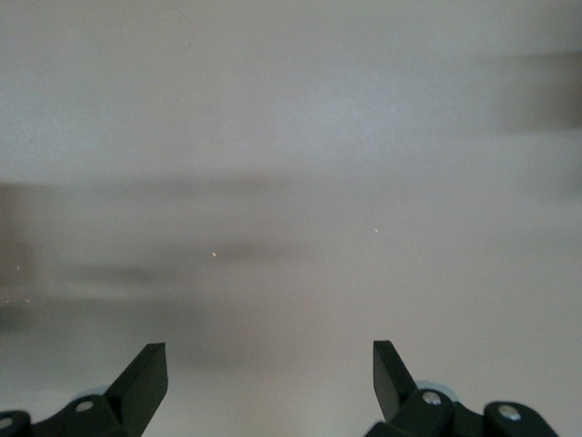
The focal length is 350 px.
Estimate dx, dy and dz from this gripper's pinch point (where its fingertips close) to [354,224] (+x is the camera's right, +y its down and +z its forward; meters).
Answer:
(0.100, -0.053, 0.354)

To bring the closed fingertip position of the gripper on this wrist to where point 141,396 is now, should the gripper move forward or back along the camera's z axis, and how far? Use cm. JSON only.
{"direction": "back", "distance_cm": 3.9}

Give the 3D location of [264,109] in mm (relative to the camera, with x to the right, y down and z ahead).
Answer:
(-40, -153, 489)

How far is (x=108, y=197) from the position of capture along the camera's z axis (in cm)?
51.8

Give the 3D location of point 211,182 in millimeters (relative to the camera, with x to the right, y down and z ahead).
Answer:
(-119, -54, 510)

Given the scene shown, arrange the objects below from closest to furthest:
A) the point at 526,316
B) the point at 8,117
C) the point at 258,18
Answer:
the point at 258,18 → the point at 8,117 → the point at 526,316

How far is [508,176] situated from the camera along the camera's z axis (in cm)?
49.9

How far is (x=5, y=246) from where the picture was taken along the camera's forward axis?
53.7 centimetres

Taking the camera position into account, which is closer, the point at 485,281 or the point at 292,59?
the point at 292,59

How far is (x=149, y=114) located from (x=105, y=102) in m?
0.063

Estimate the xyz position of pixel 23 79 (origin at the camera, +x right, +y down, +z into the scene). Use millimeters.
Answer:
(-378, -196, 488)

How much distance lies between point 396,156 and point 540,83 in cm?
21.4

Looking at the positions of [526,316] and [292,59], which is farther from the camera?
[526,316]

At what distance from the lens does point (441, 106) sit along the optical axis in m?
0.482

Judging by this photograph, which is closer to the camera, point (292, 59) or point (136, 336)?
point (292, 59)

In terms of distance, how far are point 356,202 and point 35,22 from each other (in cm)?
50.4

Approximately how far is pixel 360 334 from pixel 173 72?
0.475 metres

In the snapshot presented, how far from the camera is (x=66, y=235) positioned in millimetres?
531

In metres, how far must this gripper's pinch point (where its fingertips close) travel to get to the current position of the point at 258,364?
0.441

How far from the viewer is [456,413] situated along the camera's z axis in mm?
101

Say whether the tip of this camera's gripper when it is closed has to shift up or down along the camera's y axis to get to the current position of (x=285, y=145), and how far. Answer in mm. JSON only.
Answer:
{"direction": "up", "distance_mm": 165}

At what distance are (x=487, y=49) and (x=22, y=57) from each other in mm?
635

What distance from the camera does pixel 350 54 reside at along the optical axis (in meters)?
0.472

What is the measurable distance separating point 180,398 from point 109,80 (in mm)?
505

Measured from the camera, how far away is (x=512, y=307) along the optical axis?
53.8 cm

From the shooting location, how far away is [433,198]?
50.8cm

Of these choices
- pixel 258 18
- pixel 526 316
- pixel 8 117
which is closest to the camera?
pixel 258 18
